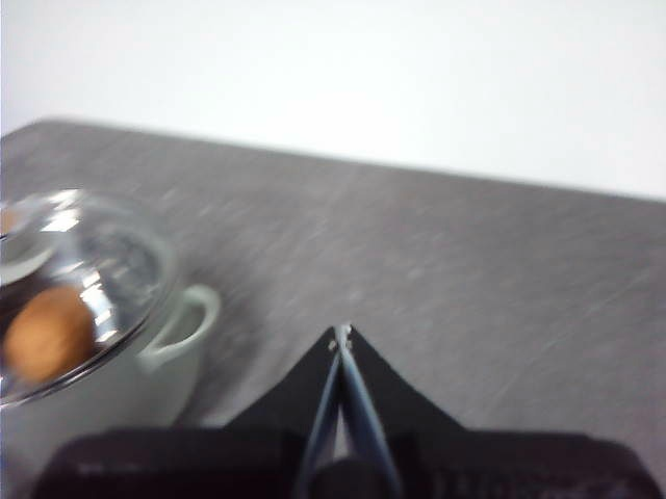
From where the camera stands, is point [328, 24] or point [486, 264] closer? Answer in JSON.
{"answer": "point [486, 264]"}
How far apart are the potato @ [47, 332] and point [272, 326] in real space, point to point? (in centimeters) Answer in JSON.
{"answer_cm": 21.3}
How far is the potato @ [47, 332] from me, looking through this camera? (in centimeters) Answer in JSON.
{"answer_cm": 37.7}
